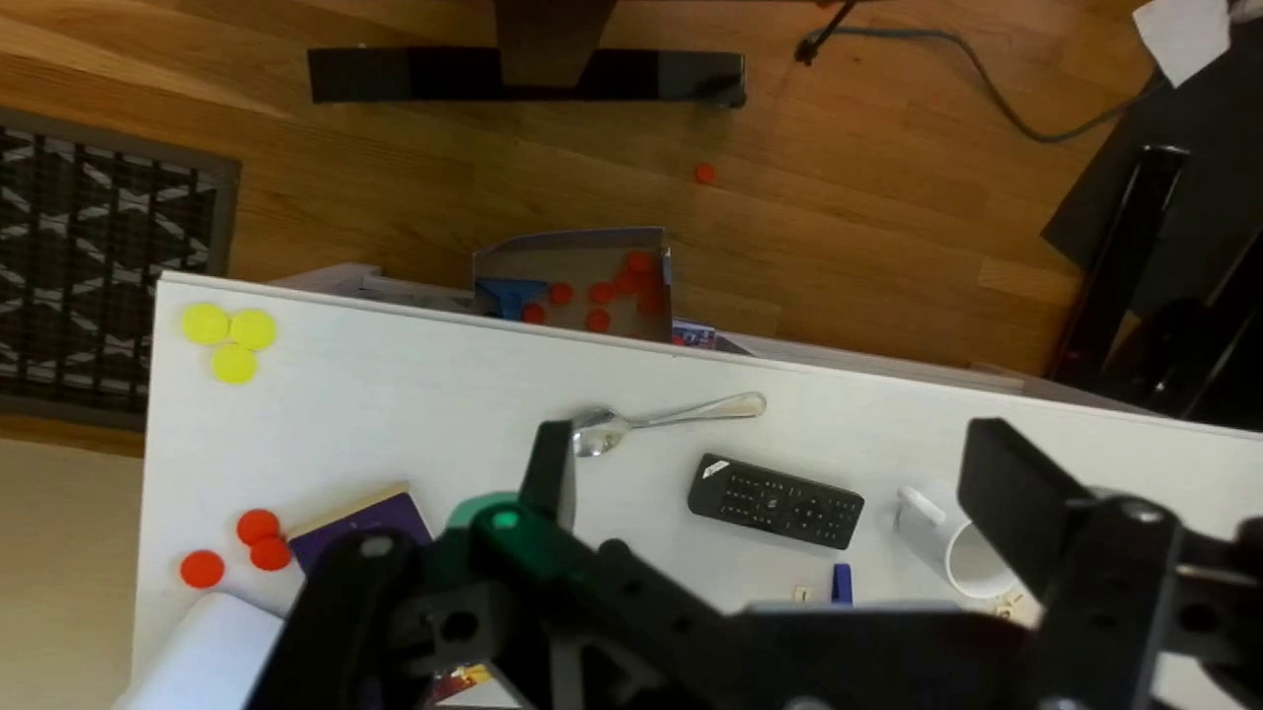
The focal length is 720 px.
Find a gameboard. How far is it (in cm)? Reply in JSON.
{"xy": [841, 584], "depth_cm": 69.9}
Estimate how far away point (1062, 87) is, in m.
1.36
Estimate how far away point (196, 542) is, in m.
0.61
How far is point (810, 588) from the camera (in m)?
0.70
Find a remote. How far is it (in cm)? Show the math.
Location: (777, 500)
Edge pixels: (693, 481), (856, 524)
Apparent size = √((856 - 693)² + (524 - 481)²) = 169 px
Real size ≈ 15.8 cm
Distance from the camera = focal length · real size / apparent size = 720 · 15.8 / 169 = 67.3 cm
